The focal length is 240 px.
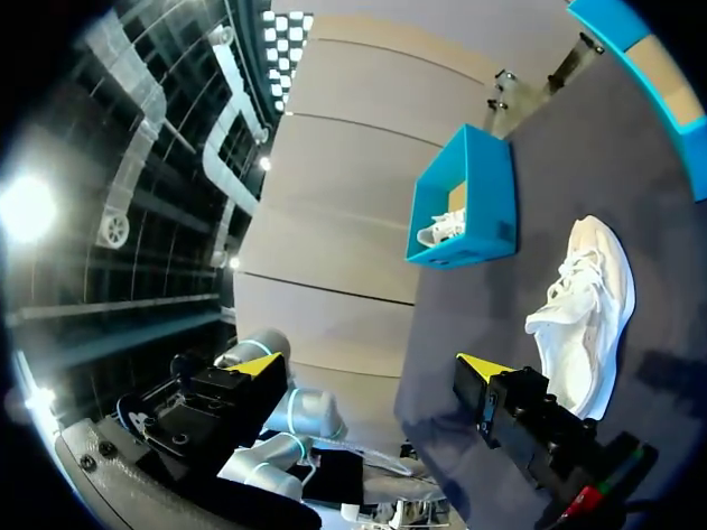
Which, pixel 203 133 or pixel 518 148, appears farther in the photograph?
pixel 203 133

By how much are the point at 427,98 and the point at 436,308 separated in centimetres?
188.8

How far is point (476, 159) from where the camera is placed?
0.431 m

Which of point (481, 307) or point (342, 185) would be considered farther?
point (342, 185)

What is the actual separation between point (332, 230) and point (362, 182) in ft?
1.543

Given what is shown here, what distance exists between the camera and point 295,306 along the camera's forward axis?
68.42 inches

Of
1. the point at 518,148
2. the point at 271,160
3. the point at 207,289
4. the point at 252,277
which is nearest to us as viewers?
the point at 518,148

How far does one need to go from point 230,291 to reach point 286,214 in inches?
219.29

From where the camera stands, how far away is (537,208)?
0.361 m

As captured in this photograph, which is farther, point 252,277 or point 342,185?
point 342,185

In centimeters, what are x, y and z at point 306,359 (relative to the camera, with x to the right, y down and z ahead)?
(-41.4, 80.3, 189.0)

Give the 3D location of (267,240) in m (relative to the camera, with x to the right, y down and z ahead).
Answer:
(-0.681, -0.196, 1.770)

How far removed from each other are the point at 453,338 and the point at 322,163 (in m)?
1.703

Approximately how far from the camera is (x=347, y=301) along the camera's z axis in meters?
1.734

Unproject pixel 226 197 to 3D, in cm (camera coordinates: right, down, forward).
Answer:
(-355.8, -188.2, 574.3)

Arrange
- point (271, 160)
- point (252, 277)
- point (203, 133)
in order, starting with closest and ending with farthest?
point (252, 277) < point (271, 160) < point (203, 133)

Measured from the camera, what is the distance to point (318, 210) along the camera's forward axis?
1893 millimetres

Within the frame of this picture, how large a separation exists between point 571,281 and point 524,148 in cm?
38.5

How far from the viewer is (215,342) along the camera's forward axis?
5.959 meters

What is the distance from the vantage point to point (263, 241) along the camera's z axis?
1.764 metres

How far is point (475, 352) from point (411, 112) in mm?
1967

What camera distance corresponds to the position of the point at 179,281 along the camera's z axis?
15.598 ft

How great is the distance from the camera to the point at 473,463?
334 mm
